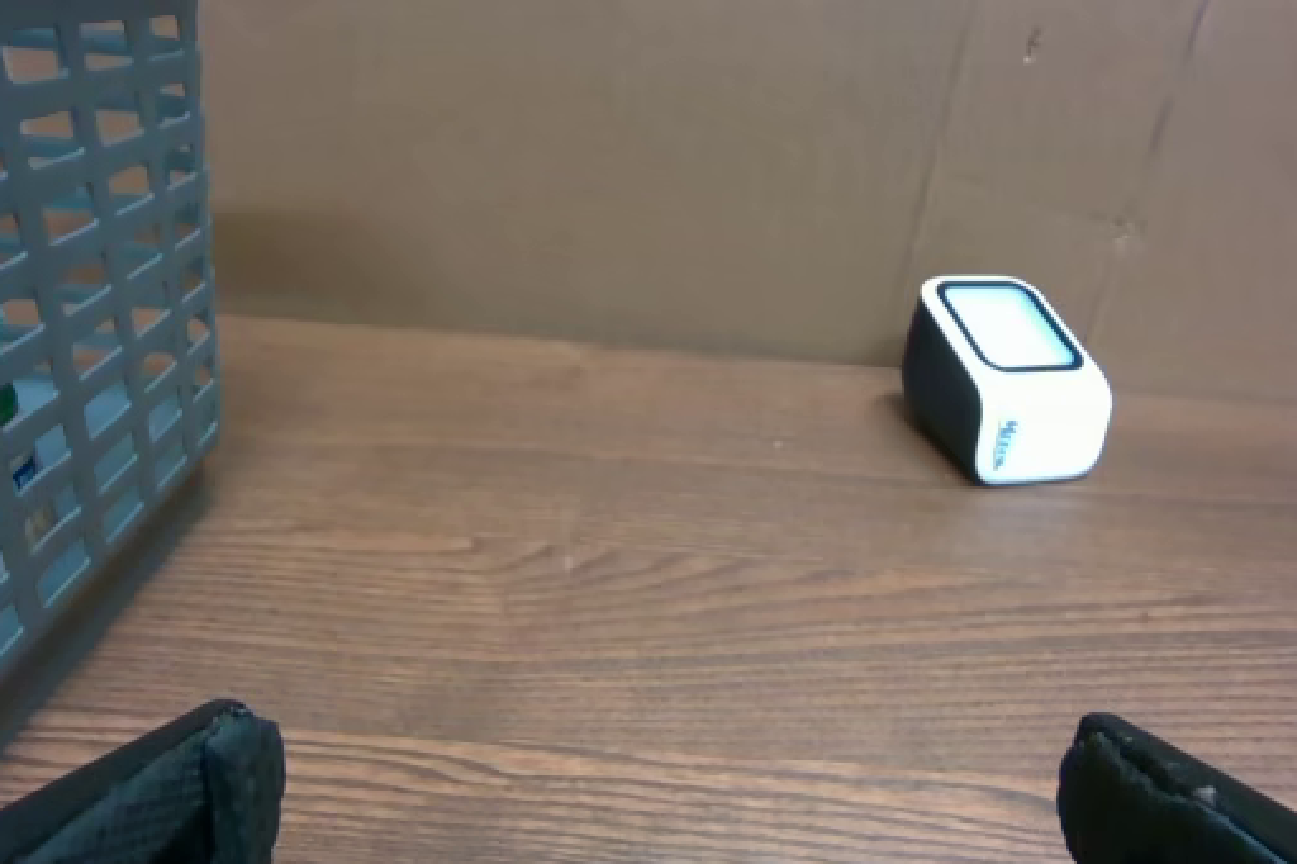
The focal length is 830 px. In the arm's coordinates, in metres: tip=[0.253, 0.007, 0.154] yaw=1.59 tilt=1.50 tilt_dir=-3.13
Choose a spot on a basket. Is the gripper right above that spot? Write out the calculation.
Basket: pixel (79, 381)
Spot straight below the gripper: below the image
Error right in the image ~ -0.191 m
Error up in the image ~ 0.185 m
Image right, in the arm's axes = (cos(yaw), sin(yaw)) = (cos(1.59), sin(1.59)) = (-0.019, 1.000)
Image up, in the arm's axes = (-sin(yaw), cos(yaw)) = (-1.000, -0.019)
Move = error right * image right + error up * image up = -0.191 * (-0.019, 1.000) + 0.185 * (-1.000, -0.019) = (-0.181, -0.195) m
New position = tip + move = (0.253, 0.007) + (-0.181, -0.195) = (0.072, -0.188) m
Distance to move = sqrt((-0.181)**2 + (-0.195)**2) = 0.266 m
Lined up (within 0.02 m)? 0.266 >= 0.02, so no
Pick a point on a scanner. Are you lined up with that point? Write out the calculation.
Scanner: pixel (1006, 381)
Spot straight below the gripper: below the image
Error right in the image ~ 0.205 m
Error up in the image ~ 0.358 m
Image right, in the arm's axes = (cos(yaw), sin(yaw)) = (cos(1.59), sin(1.59)) = (-0.019, 1.000)
Image up, in the arm's axes = (-sin(yaw), cos(yaw)) = (-1.000, -0.019)
Move = error right * image right + error up * image up = 0.205 * (-0.019, 1.000) + 0.358 * (-1.000, -0.019) = (-0.362, 0.198) m
New position = tip + move = (0.253, 0.007) + (-0.362, 0.198) = (-0.109, 0.205) m
Distance to move = sqrt((-0.362)**2 + 0.198**2) = 0.413 m
Lined up (within 0.02 m)? 0.413 >= 0.02, so no
